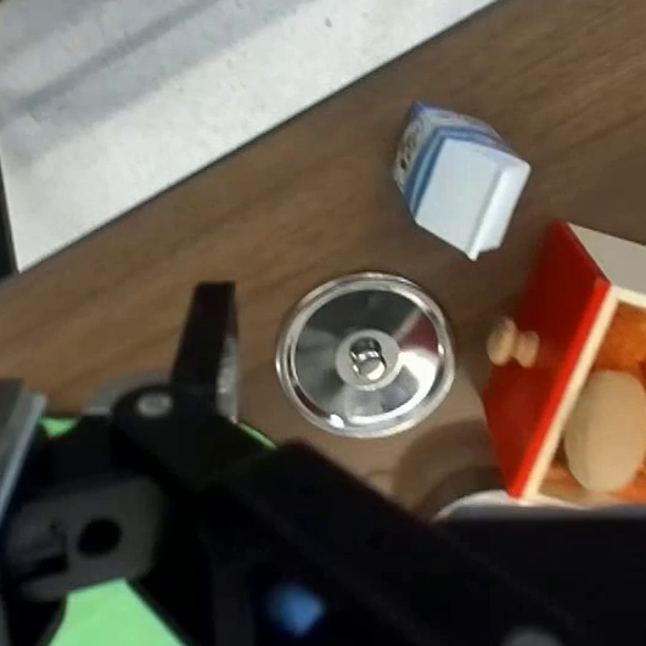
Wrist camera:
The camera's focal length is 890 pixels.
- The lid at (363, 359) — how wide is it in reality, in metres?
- Roughly 0.095 metres.
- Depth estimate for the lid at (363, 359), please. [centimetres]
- The depth is 48.4 centimetres.
